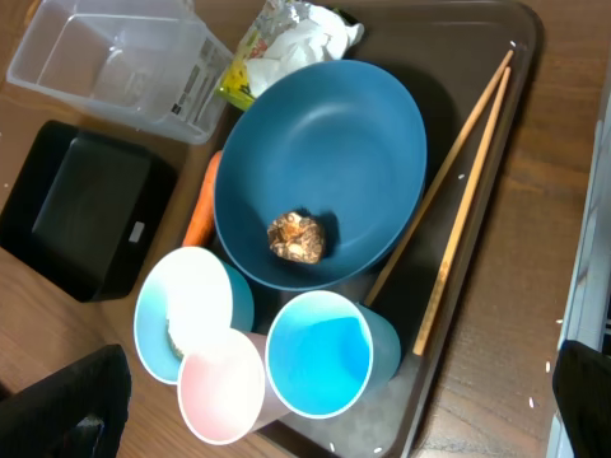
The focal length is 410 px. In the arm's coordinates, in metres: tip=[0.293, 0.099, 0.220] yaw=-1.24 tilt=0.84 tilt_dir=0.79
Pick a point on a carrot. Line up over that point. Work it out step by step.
Carrot: pixel (200, 228)
Spot straight below the gripper: (488, 364)
Offset right in the picture ~ -0.266 m
Offset up in the picture ~ 0.128 m
Picture right, in the arm's axes = (cos(yaw), sin(yaw)) = (cos(-1.24), sin(-1.24)) = (0.325, -0.946)
Picture up, in the arm's axes = (-sin(yaw), cos(yaw)) = (0.946, 0.325)
Move = offset right * picture right + offset up * picture up = -0.266 * (0.325, -0.946) + 0.128 * (0.946, 0.325) = (0.035, 0.293) m
Target = tip + move = (0.293, 0.099) + (0.035, 0.293) = (0.328, 0.392) m
Distance to move = sqrt(0.035**2 + 0.293**2) = 0.295 m
Already lined up (within 0.02 m)? 0.295 >= 0.02, so no
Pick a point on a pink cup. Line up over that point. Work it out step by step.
Pink cup: pixel (231, 405)
Spot straight below the gripper: (488, 364)
Offset right in the picture ~ -0.171 m
Offset up in the picture ~ -0.029 m
Picture right, in the arm's axes = (cos(yaw), sin(yaw)) = (cos(-1.24), sin(-1.24)) = (0.325, -0.946)
Picture up, in the arm's axes = (-sin(yaw), cos(yaw)) = (0.946, 0.325)
Move = offset right * picture right + offset up * picture up = -0.171 * (0.325, -0.946) + (-0.029) * (0.946, 0.325) = (-0.083, 0.152) m
Target = tip + move = (0.293, 0.099) + (-0.083, 0.152) = (0.210, 0.251) m
Distance to move = sqrt((-0.083)**2 + 0.152**2) = 0.173 m
Already lined up (within 0.02 m)? 0.173 >= 0.02, so no
